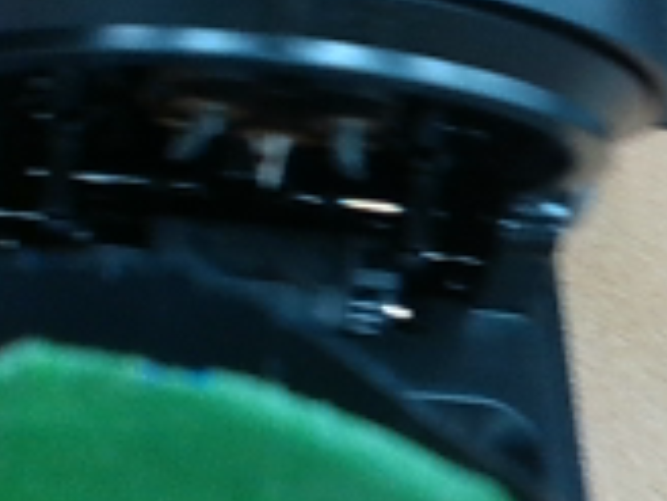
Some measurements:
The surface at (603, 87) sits 142 millimetres from the camera.
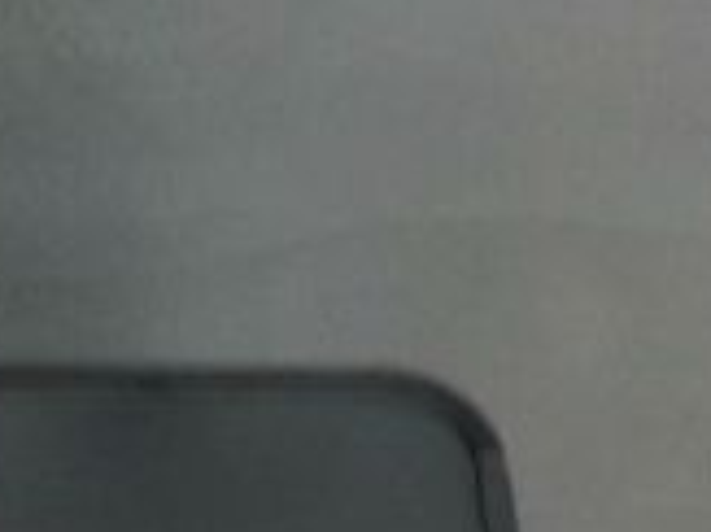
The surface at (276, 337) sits 413 millimetres from the camera.
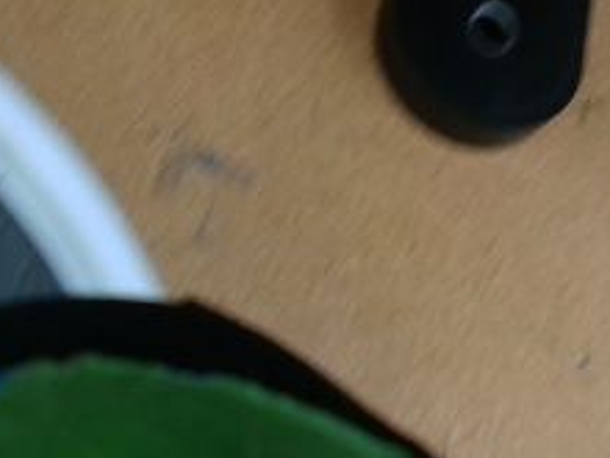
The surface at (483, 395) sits 428 millimetres from the camera.
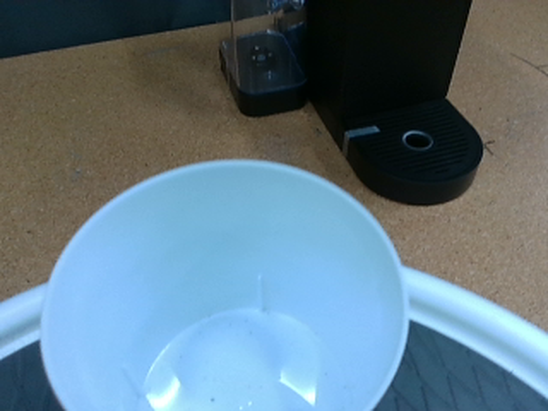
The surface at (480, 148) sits 485 millimetres from the camera.
